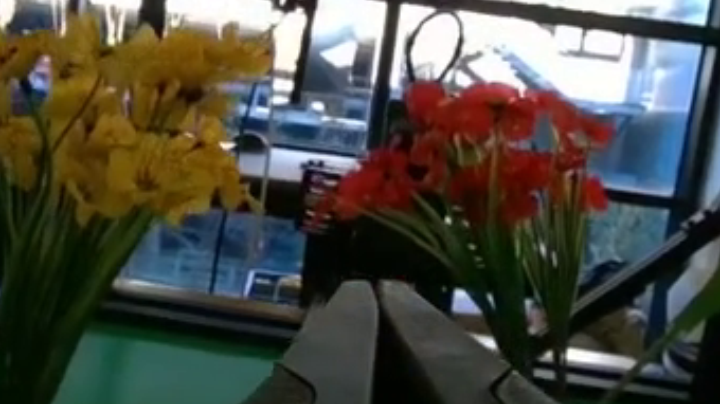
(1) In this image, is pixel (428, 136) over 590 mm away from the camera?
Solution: nope
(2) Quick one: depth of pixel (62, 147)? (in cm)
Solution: Somewhere near 23.2 cm.
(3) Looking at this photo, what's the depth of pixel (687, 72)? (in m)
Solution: 3.319 m, roughly.
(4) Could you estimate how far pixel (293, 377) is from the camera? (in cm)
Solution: 7.0 cm, roughly.
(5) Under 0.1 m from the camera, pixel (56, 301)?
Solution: nope
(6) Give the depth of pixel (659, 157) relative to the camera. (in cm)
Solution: 342.0 cm from the camera.
